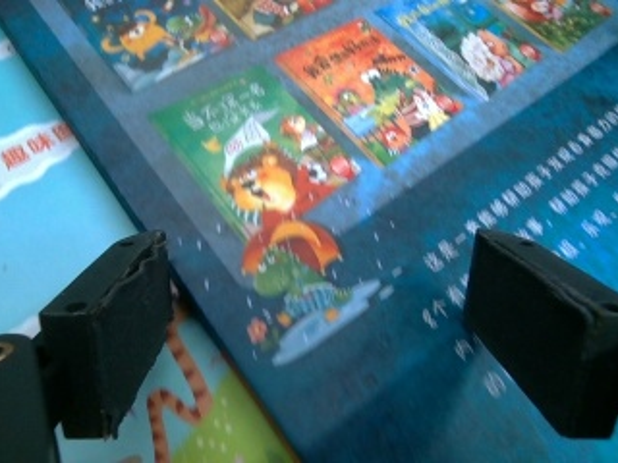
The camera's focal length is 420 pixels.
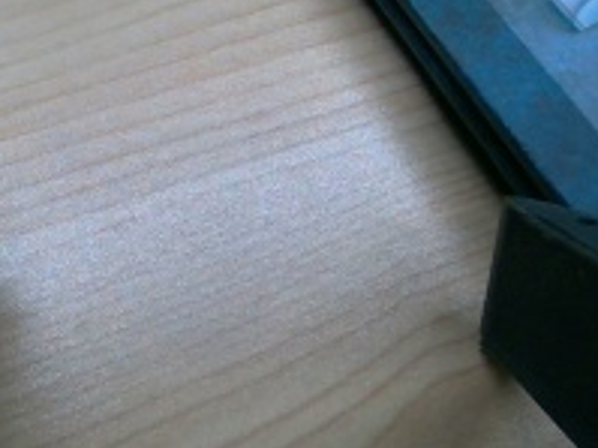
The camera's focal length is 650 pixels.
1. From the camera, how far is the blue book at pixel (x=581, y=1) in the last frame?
Close to 12.1 centimetres.
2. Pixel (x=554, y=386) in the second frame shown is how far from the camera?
Roughly 8.5 centimetres from the viewpoint.
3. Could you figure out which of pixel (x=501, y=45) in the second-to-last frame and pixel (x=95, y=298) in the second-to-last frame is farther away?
That would be pixel (x=501, y=45) in the second-to-last frame.
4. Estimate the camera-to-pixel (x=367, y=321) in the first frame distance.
Looks like 9.2 centimetres.
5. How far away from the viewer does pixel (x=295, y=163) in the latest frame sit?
11.6 centimetres or so.
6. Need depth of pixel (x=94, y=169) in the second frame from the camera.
It's about 10.8 centimetres away.
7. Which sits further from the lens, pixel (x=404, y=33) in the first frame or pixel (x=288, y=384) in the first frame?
Pixel (x=404, y=33) in the first frame.
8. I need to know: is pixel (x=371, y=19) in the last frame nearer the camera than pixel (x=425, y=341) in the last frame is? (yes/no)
No.
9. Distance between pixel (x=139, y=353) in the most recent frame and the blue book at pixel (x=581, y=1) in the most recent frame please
Estimated: 9.5 centimetres.
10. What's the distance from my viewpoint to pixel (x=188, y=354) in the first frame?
Maybe 9.6 centimetres.
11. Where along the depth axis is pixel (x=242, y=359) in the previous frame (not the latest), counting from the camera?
I'd estimate 8.6 centimetres.
